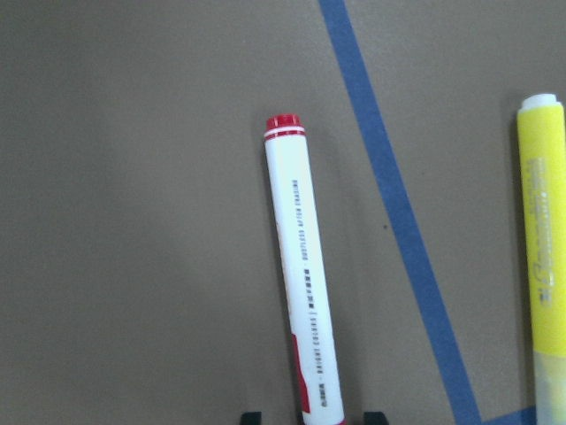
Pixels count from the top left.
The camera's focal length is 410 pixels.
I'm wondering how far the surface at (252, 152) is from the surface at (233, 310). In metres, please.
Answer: 0.062m
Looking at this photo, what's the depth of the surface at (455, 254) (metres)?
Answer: 0.162m
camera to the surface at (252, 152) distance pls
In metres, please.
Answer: 0.163m
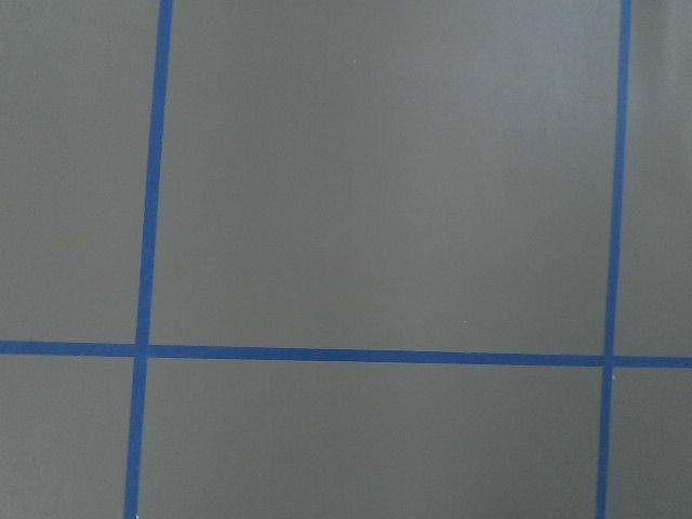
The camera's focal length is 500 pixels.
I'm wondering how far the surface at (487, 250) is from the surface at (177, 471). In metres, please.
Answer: 0.314m
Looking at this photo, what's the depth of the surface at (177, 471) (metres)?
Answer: 0.399m
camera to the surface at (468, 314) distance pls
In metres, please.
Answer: 0.435m
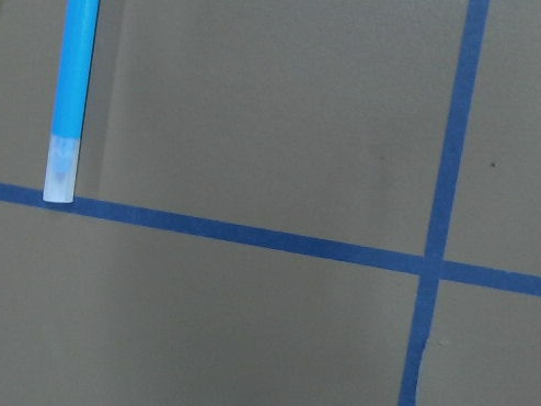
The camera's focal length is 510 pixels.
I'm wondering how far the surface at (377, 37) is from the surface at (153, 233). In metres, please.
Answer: 0.158m
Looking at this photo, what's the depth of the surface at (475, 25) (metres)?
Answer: 0.251m
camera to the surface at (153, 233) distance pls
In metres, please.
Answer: 0.280m
